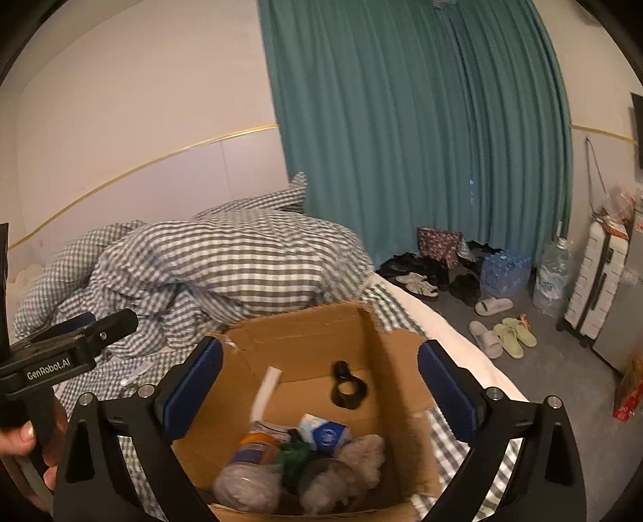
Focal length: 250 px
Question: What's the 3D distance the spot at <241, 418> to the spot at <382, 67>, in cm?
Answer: 191.7 centimeters

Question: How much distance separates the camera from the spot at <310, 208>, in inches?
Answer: 59.6 inches

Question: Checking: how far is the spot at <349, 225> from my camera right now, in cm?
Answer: 163.3 centimeters

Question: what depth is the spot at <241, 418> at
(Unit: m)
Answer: 0.322 meters

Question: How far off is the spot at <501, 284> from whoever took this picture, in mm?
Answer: 1279 millimeters

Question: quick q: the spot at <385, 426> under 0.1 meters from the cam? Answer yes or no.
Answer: no

